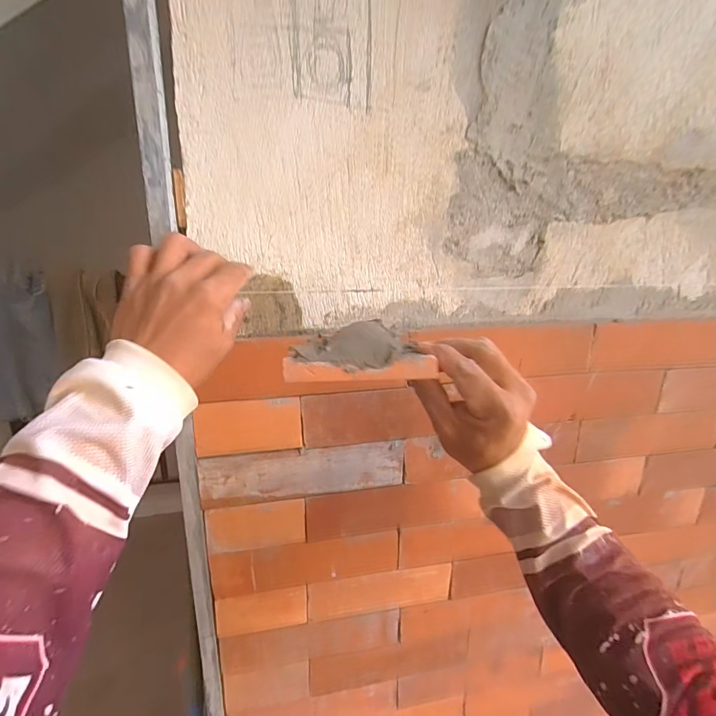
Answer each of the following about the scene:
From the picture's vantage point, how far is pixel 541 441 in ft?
1.06

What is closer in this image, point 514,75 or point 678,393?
point 514,75

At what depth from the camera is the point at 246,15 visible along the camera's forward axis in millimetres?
345

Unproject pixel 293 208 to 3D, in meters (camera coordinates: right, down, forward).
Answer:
(-0.065, -0.150, 0.395)

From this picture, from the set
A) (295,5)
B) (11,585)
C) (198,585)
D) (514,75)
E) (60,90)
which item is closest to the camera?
(11,585)

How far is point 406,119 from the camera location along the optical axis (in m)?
0.39

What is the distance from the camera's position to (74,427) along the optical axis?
0.23m

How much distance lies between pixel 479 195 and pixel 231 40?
0.917 feet

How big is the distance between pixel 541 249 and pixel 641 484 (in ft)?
1.21

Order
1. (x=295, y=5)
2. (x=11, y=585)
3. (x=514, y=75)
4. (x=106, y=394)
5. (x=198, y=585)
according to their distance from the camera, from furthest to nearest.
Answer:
1. (x=198, y=585)
2. (x=514, y=75)
3. (x=295, y=5)
4. (x=106, y=394)
5. (x=11, y=585)

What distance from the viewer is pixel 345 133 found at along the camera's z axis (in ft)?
1.27

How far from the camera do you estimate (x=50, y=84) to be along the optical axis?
1.25 metres

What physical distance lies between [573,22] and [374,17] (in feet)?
0.68

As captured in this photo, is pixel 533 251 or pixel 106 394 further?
pixel 533 251

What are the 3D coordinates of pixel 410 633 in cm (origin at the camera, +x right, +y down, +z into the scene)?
(7.3, 38.2, 54.2)

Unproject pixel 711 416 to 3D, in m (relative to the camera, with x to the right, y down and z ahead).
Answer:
(0.503, 0.083, 0.557)

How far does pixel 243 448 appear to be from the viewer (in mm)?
427

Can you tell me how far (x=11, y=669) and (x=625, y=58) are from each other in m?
0.69

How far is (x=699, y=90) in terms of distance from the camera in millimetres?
446

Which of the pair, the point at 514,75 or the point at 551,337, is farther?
the point at 551,337

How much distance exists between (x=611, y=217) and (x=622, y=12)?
202 millimetres

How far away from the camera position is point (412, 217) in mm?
421

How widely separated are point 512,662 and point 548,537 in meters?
0.45
